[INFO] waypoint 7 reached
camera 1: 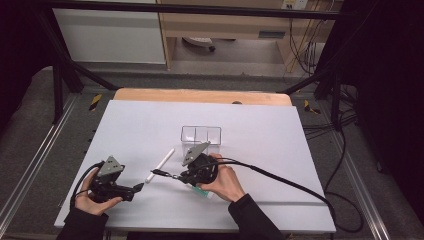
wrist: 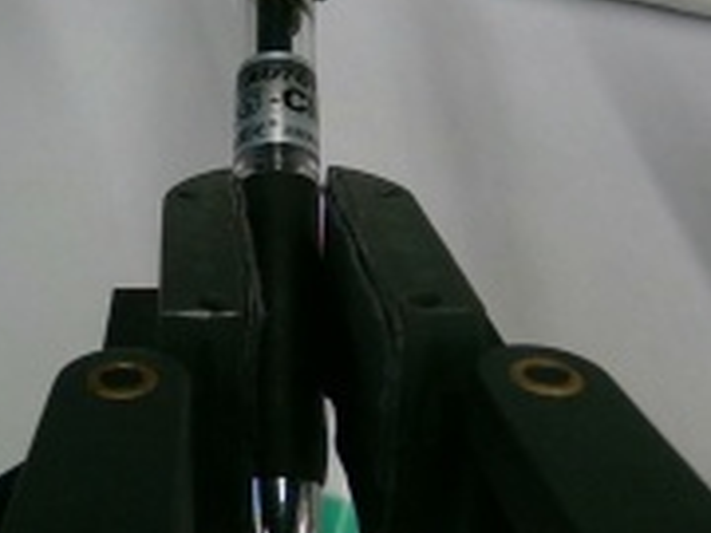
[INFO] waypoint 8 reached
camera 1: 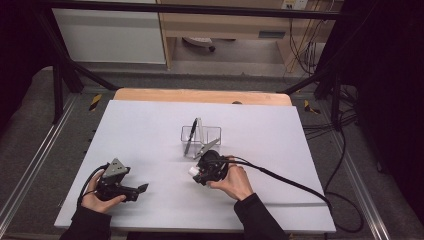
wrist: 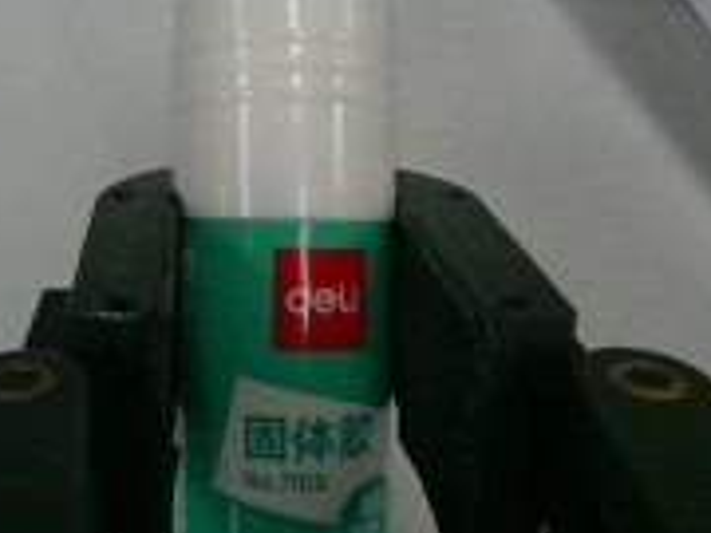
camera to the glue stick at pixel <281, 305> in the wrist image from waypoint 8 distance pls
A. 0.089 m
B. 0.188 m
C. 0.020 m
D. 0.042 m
A.
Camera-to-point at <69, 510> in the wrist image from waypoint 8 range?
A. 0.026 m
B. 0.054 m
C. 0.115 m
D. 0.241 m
B.
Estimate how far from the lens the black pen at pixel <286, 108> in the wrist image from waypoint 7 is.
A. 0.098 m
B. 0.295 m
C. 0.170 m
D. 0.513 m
A.
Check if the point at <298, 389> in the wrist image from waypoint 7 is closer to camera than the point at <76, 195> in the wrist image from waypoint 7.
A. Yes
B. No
A.
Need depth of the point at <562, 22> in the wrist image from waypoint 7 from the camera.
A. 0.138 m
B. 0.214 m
B.
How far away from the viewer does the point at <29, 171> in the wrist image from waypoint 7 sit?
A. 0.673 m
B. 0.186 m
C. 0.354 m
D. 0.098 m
B.
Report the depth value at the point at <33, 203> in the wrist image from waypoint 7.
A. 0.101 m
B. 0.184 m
B.
